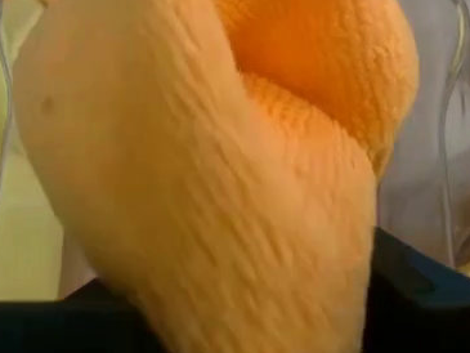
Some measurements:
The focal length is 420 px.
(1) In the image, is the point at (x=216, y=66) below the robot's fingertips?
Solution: No.
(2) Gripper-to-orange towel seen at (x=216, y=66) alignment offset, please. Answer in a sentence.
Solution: Getting the TCP in line with the orange towel seen at (x=216, y=66) takes 1.2 centimetres left and 4.5 centimetres up.
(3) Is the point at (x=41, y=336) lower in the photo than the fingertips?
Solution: Yes.
